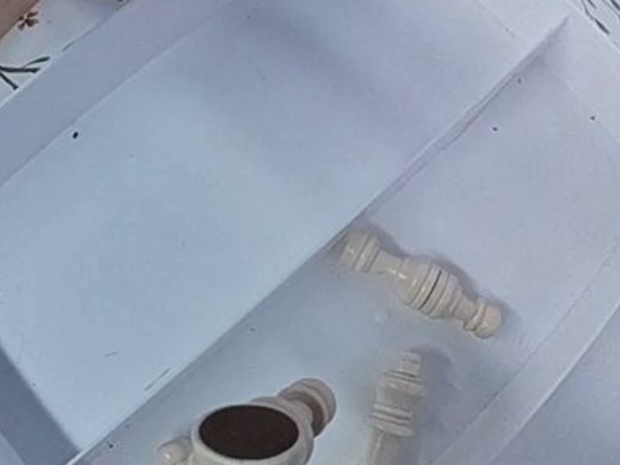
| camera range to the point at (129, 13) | 16.3 cm |
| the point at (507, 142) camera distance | 19.9 cm |
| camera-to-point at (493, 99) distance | 20.3 cm |
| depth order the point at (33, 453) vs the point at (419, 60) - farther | The point at (419, 60) |
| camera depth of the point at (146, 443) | 16.1 cm |
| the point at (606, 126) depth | 20.6 cm |
